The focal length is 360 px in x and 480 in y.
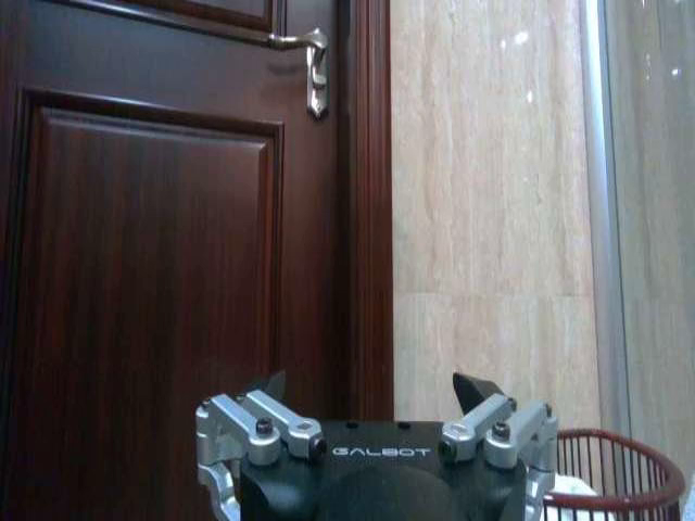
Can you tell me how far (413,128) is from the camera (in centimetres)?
68.5

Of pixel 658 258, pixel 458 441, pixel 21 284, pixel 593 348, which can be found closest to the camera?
pixel 458 441

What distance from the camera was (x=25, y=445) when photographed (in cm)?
55.8

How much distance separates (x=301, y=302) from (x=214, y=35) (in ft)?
1.408

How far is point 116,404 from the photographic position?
23.49 inches

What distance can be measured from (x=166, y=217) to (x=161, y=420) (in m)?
0.270

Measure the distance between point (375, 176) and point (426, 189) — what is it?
112 millimetres

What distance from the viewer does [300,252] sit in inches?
27.57

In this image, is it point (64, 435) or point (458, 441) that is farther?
point (64, 435)

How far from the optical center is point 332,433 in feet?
0.432

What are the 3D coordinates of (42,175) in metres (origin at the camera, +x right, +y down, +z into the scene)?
(-0.526, -0.110, 0.590)

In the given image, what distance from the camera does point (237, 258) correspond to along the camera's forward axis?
668mm

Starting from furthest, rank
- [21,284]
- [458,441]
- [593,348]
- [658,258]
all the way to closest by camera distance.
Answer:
1. [658,258]
2. [593,348]
3. [21,284]
4. [458,441]

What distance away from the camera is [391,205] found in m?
0.634

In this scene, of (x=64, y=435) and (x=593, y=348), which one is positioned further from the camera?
(x=593, y=348)

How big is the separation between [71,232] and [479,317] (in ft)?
2.429

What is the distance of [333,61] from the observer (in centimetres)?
74.8

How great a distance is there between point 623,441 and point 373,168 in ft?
1.854

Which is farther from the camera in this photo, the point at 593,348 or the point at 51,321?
the point at 593,348

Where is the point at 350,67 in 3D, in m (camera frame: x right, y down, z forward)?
(-0.008, -0.284, 0.685)

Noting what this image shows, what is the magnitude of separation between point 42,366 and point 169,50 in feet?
1.531

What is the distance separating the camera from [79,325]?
1.933 ft

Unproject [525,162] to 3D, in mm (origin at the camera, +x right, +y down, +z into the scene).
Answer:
(365, -162, 755)
